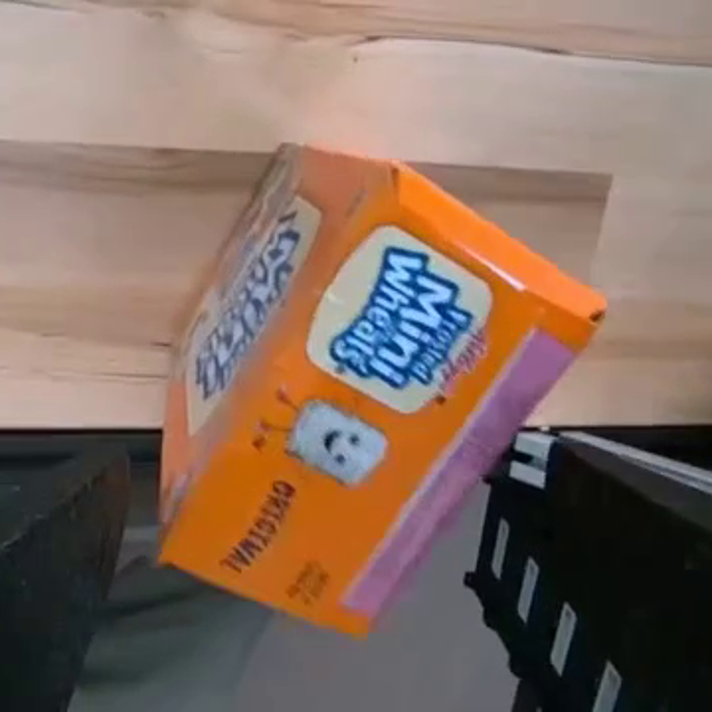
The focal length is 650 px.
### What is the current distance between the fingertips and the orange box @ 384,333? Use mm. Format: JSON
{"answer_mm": 28}

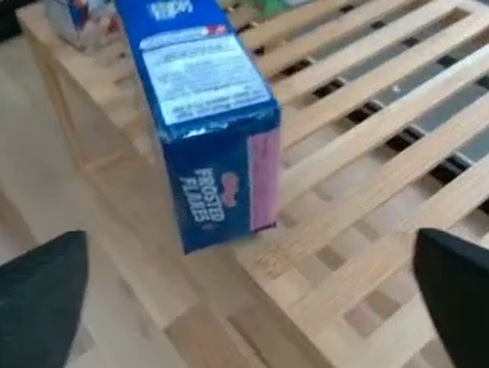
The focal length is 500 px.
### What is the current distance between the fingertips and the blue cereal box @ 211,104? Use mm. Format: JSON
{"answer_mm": 70}

